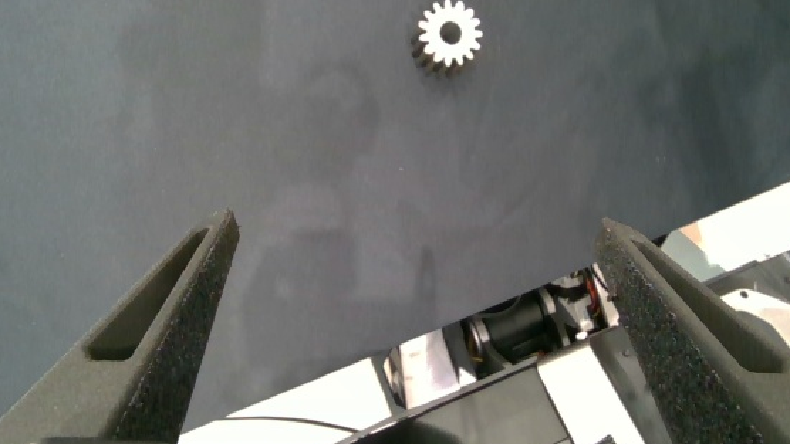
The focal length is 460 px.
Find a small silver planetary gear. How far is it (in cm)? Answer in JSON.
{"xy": [445, 44], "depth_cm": 29.8}
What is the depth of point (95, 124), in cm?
29.2
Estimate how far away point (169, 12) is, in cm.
29.5
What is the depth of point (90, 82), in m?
0.290
